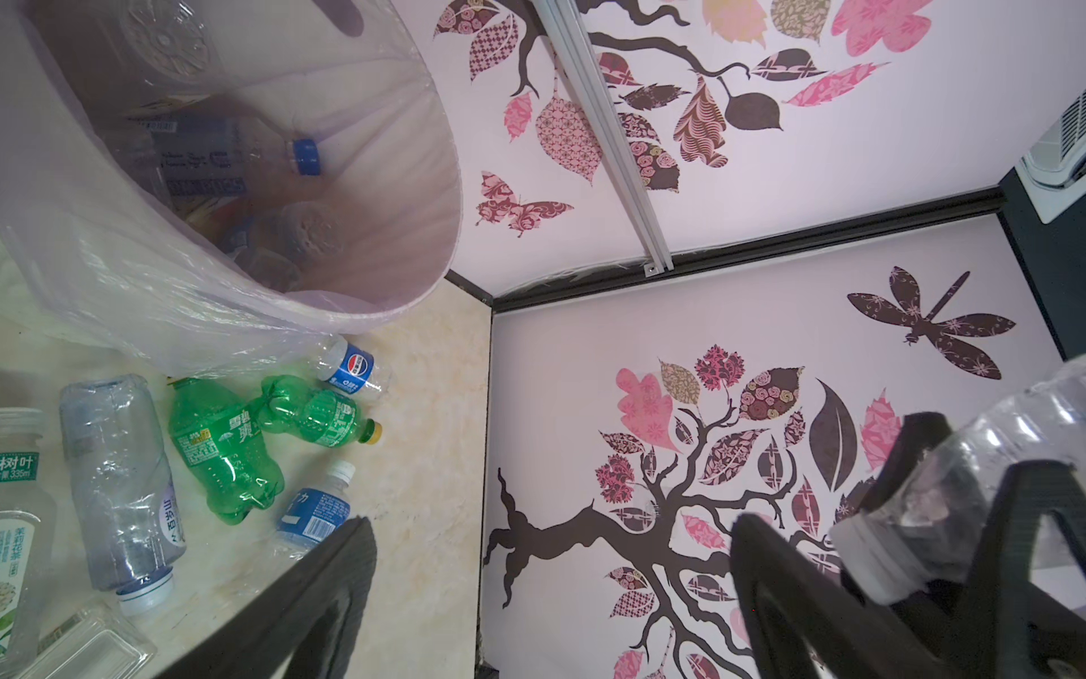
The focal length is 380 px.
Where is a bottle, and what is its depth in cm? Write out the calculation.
Pixel: (115, 454)
Opposite edges: (100, 381), (147, 609)
Apparent size = sqrt((147 - 100)**2 + (609 - 381)**2) = 233 px
True size ~ 18.1 cm
Depth = focal length * true size / apparent size = 380 * 18.1 / 233 = 29.5 cm
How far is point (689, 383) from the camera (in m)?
0.747
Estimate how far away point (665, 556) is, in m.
0.681
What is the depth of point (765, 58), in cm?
42.0
